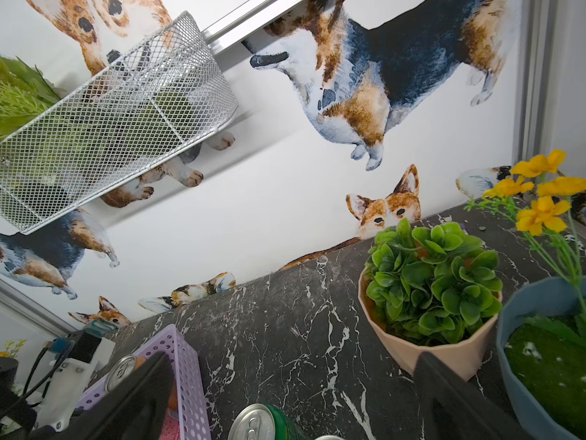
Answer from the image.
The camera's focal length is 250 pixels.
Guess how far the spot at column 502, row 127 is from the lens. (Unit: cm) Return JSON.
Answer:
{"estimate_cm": 43.2}
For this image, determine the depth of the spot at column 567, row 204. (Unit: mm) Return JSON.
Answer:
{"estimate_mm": 186}
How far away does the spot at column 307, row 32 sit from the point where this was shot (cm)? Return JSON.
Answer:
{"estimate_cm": 36.7}
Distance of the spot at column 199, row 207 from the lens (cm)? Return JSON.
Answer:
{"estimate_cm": 53.0}
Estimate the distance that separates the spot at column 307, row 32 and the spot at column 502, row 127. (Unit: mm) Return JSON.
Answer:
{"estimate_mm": 367}
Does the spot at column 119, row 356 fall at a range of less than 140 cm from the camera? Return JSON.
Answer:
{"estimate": true}
